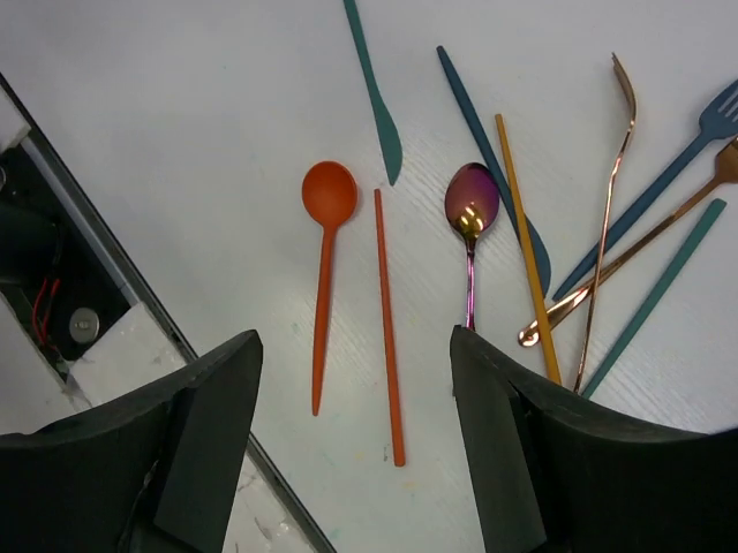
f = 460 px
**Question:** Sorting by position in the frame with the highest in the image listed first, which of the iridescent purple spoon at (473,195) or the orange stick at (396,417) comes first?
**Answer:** The iridescent purple spoon

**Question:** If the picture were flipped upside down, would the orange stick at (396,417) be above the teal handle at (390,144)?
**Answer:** Yes

